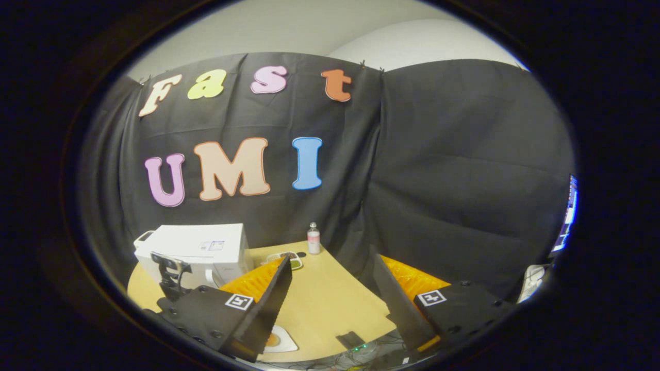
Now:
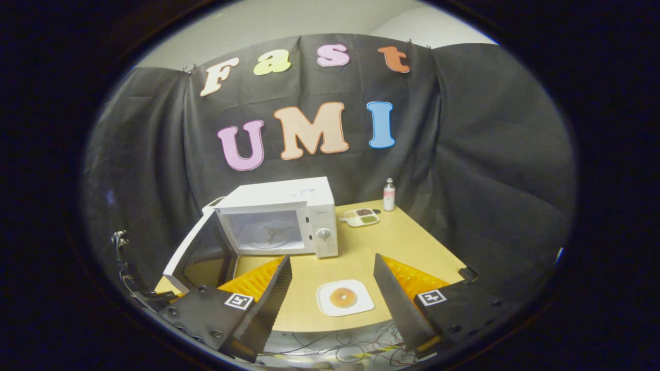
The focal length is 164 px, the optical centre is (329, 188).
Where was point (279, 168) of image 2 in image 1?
[201, 206]
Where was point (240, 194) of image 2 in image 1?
[158, 237]
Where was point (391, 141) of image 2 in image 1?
[317, 181]
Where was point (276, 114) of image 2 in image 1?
[196, 149]
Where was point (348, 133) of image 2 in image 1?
[271, 172]
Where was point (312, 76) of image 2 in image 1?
[241, 104]
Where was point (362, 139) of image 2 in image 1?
[286, 179]
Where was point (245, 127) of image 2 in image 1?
[168, 160]
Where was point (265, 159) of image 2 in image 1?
[186, 198]
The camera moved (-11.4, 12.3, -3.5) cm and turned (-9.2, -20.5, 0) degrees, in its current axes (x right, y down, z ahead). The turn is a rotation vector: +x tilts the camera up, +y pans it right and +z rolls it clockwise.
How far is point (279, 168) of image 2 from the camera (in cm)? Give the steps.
In image 1: (201, 206)
Lens distortion: too large to triangulate
Estimated depth ≈ 86.9 cm
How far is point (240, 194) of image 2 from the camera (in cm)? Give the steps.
In image 1: (158, 237)
Lens distortion: too large to triangulate
Estimated depth ≈ 59.5 cm
